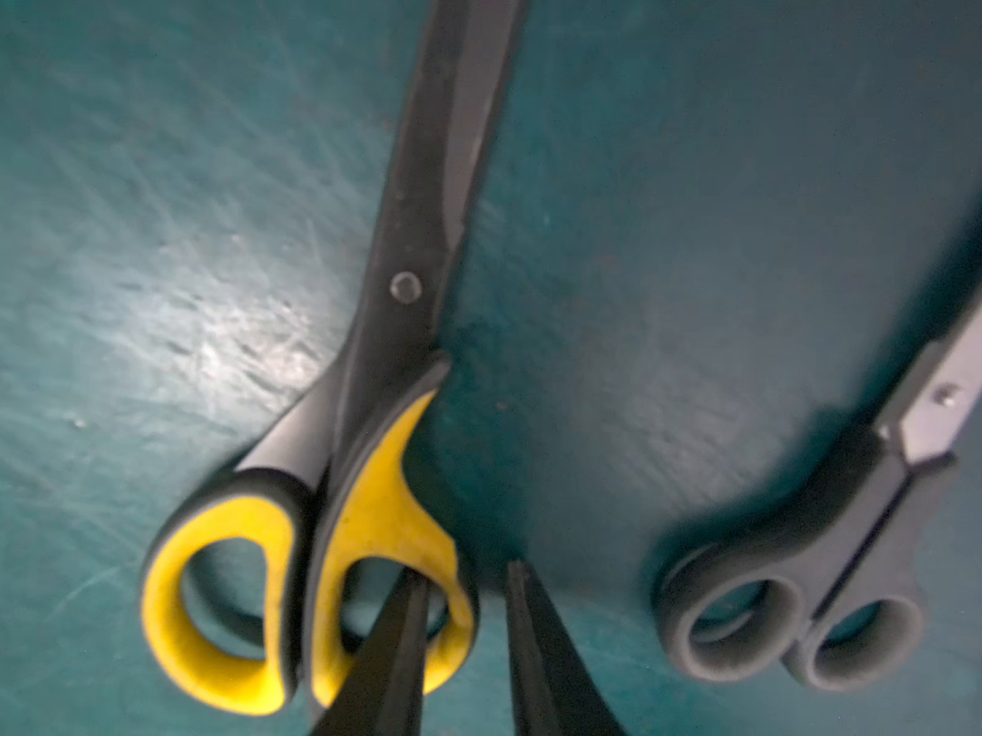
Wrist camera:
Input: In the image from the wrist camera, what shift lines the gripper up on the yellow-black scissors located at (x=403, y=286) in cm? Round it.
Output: Move 1 cm to the left and 7 cm up.
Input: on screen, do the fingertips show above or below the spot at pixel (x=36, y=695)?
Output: In the photo, the fingertips are above the spot at pixel (x=36, y=695).
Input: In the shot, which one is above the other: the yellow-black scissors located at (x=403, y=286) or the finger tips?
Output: The yellow-black scissors located at (x=403, y=286) appears above the finger tips in the shot.
